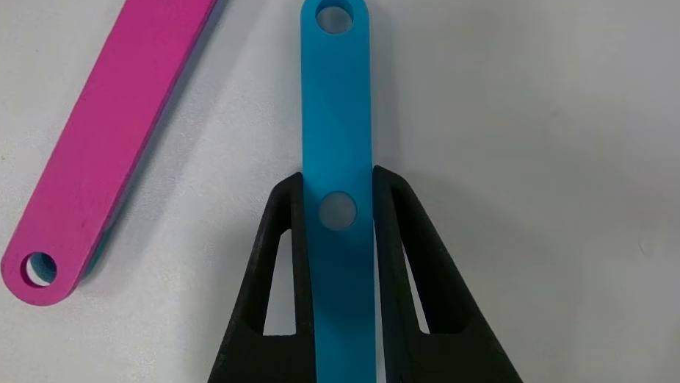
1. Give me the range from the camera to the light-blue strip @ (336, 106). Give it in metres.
0.126
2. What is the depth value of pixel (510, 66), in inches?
5.5
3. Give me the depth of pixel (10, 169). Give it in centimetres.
12.7
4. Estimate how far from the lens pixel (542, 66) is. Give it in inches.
5.5
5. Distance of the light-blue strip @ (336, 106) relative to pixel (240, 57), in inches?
1.2
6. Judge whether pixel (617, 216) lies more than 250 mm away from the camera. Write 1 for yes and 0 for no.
0
